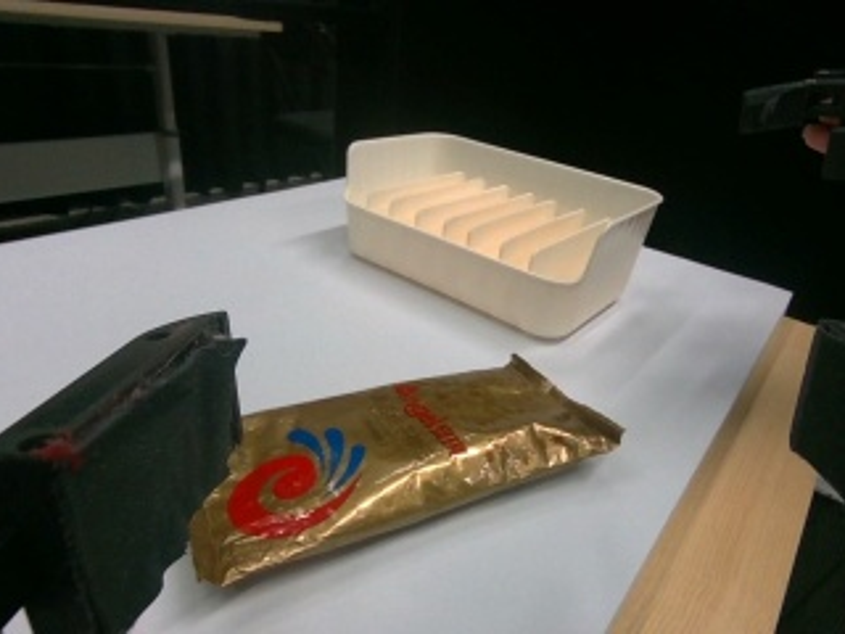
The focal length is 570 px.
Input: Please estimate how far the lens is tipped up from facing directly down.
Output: approximately 62 degrees
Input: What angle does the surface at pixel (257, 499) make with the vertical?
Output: approximately 89 degrees
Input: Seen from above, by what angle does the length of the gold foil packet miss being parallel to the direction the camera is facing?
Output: approximately 60 degrees
